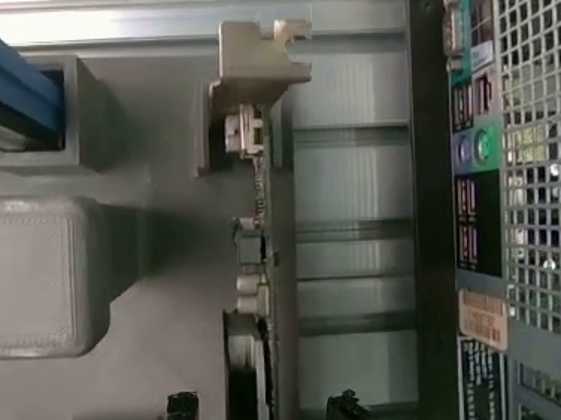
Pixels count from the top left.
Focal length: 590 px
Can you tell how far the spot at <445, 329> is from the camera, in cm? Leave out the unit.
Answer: 23.8
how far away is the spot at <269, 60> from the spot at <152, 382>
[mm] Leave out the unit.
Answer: 162
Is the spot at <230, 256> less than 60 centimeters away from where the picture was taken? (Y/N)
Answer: Y.
